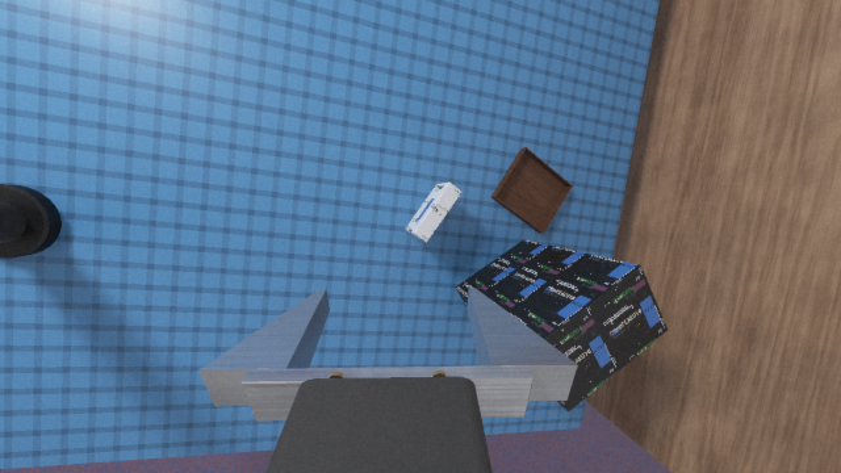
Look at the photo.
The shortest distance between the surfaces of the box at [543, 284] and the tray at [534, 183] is 2.7 cm.
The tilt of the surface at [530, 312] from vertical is 0°.
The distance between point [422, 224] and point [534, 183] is 24.5 cm.
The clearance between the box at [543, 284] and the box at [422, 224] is 11.5 cm.
